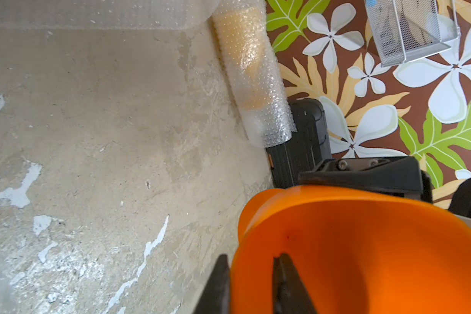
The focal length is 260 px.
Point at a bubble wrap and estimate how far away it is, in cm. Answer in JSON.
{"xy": [240, 18], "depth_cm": 43.7}
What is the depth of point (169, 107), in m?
0.361
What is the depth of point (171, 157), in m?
0.355
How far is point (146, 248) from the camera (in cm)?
30.4
